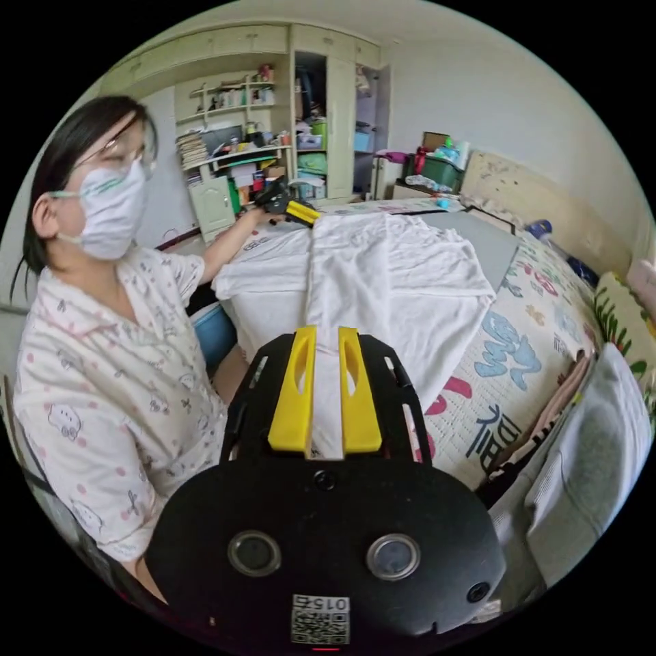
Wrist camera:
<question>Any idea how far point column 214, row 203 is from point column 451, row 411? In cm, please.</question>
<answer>310.6 cm</answer>
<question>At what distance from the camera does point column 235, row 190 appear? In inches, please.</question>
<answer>87.8 in</answer>
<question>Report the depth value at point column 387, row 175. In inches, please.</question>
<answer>86.6 in</answer>
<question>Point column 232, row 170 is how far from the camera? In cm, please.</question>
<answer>199.7 cm</answer>
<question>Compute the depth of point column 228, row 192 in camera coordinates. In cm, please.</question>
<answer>201.8 cm</answer>
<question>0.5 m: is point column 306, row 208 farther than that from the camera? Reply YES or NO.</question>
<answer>YES</answer>
